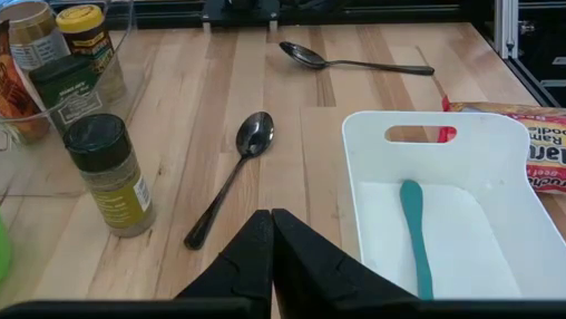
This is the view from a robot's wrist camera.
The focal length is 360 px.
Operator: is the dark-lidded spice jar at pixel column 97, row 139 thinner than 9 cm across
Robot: Yes
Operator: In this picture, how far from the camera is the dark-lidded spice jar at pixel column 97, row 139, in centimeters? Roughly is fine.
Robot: About 25 cm
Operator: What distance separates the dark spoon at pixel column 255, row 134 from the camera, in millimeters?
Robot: About 378 mm
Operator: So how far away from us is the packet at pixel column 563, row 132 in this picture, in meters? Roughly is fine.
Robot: About 0.31 m
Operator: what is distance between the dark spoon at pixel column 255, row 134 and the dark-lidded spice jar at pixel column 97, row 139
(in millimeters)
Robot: About 171 mm
